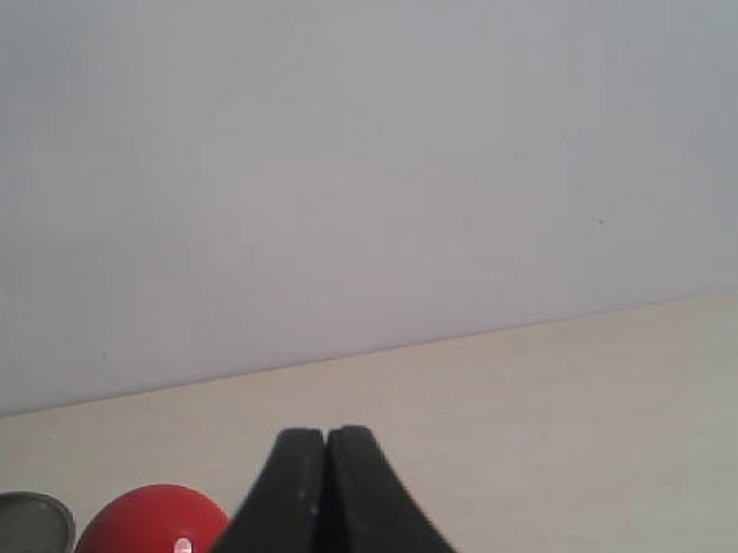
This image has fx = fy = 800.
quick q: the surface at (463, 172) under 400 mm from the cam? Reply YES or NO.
NO.

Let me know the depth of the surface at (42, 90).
622 mm.

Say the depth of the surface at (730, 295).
657 mm.

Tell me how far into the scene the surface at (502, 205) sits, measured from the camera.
658 mm.

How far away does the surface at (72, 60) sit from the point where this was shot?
612 mm.

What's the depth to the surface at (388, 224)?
665 mm.

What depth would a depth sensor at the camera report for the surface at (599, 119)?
629 mm.

